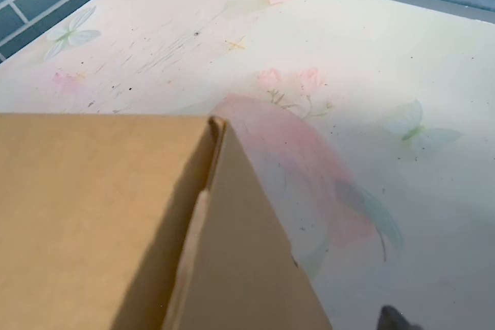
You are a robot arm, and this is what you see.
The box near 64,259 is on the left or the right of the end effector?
left
